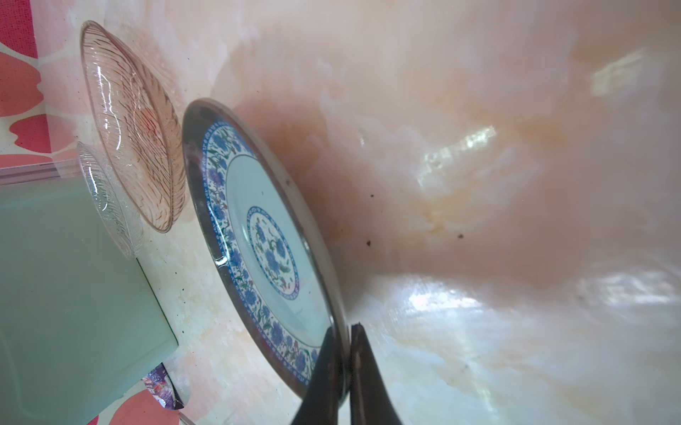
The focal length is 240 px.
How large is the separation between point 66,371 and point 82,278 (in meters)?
0.11

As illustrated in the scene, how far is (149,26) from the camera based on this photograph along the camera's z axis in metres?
0.16

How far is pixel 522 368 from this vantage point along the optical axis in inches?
3.46

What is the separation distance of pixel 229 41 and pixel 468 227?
5.53 inches

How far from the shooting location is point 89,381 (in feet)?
1.05

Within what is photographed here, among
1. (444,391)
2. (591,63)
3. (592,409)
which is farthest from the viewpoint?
(444,391)

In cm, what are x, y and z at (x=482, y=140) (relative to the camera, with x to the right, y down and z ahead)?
(4.3, -1.8, 7.4)

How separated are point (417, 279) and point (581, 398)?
0.06 m

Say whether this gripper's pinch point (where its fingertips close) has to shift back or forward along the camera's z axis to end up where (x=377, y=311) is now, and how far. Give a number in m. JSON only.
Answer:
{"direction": "forward", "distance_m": 0.026}

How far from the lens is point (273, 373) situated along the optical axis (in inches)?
8.57

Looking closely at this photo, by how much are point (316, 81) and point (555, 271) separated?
0.347 feet

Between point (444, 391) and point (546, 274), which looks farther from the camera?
point (444, 391)

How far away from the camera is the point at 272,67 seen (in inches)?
4.37

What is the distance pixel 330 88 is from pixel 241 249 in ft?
0.39

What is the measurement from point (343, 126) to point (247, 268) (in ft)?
0.39

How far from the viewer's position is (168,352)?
0.40 meters

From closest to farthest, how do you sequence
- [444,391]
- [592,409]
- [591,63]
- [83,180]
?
[591,63] < [592,409] < [444,391] < [83,180]

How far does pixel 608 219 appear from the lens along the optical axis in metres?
0.06

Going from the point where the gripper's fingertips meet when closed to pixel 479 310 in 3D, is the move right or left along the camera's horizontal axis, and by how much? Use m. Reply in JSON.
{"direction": "right", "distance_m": 0.052}

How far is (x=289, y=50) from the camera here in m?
0.10

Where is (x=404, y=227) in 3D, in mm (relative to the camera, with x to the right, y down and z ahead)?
(25, 10, 98)

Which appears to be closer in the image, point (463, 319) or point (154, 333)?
point (463, 319)

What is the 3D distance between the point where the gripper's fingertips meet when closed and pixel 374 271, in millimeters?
31

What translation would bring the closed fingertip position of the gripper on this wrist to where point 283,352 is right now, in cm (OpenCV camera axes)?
(-3.7, 3.9, 5.7)

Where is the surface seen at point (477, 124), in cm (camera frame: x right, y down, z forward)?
(4.1, -2.2, 7.3)

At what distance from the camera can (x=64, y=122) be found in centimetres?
40.7

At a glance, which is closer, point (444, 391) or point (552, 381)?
point (552, 381)
